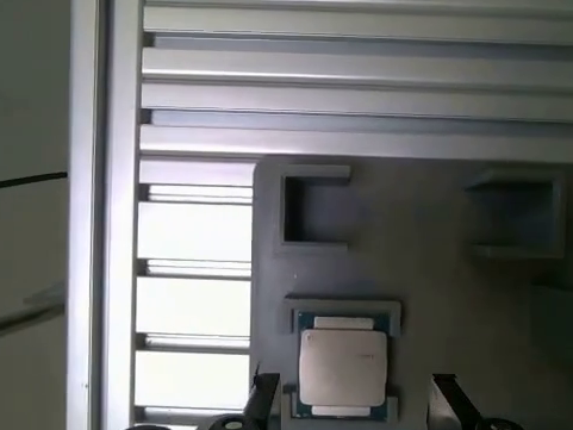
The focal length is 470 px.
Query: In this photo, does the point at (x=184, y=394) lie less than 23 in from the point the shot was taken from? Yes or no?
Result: yes
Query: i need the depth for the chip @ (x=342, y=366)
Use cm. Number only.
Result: 22.2
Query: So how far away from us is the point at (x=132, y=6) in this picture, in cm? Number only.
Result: 25.8
